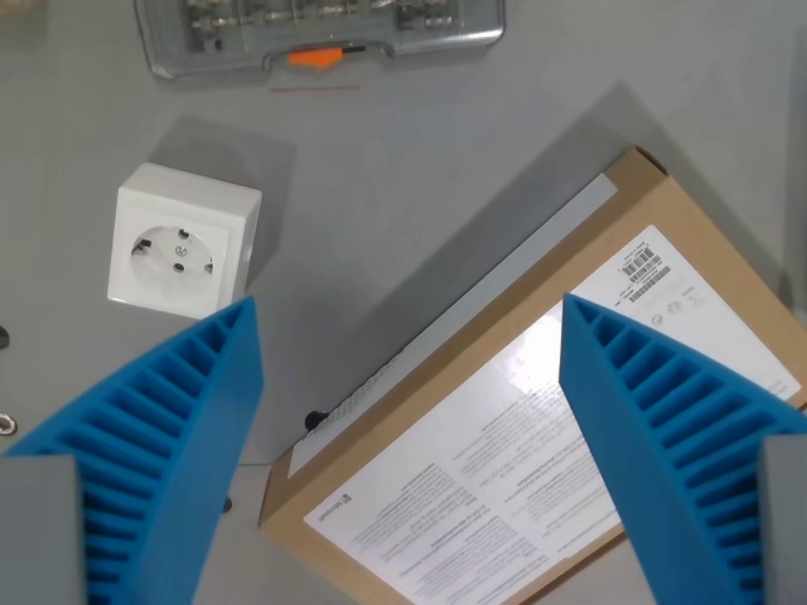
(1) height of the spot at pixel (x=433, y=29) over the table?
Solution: The spot at pixel (x=433, y=29) is 1.7 cm above the table.
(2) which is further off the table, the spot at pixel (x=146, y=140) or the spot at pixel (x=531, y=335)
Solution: The one that's higher is the spot at pixel (x=531, y=335).
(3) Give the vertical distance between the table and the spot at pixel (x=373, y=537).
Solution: Measured up from the table, the spot at pixel (x=373, y=537) is at 6.1 cm.
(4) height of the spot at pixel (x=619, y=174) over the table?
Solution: Relative to the table, the height of the spot at pixel (x=619, y=174) is 2.1 cm.
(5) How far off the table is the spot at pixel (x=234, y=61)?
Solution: The spot at pixel (x=234, y=61) is 1.6 cm above the table.
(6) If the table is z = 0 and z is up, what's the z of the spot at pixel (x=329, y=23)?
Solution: Measured up from the table, the spot at pixel (x=329, y=23) is at 1.9 cm.
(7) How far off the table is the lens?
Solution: The camera is 40.3 cm above the table.
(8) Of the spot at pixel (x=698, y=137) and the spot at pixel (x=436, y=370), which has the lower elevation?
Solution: The one that's lower is the spot at pixel (x=698, y=137).
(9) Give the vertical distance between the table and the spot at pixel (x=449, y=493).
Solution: Relative to the table, the height of the spot at pixel (x=449, y=493) is 6.2 cm.
